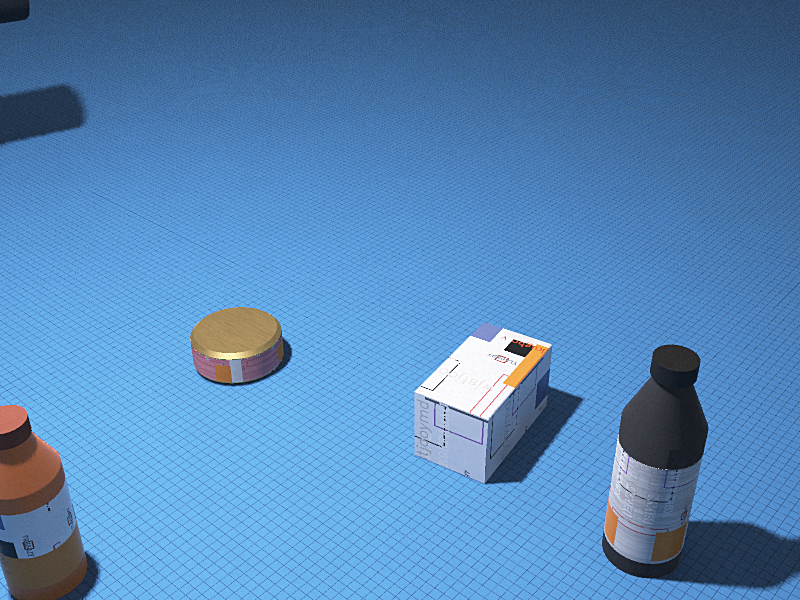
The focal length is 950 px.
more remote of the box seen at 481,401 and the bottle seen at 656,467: The box
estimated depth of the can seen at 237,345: 86.6 cm
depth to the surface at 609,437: 80.9 cm
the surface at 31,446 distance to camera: 61.8 cm
